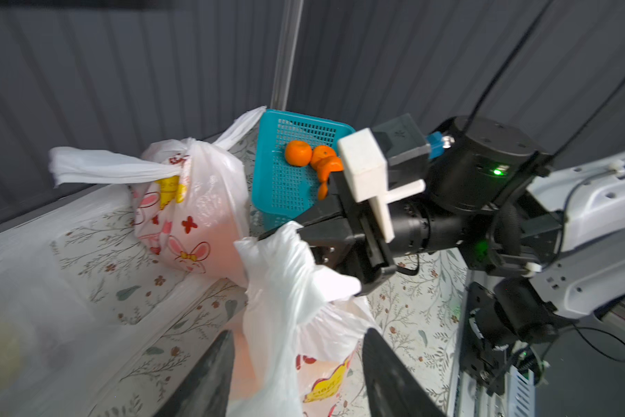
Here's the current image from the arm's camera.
How far to go forward till I'm level with the bag at 191,197 in cm? Digits only. 24.9
Is the bag at 191,197 on the left or right of the gripper as seen in the photo? left
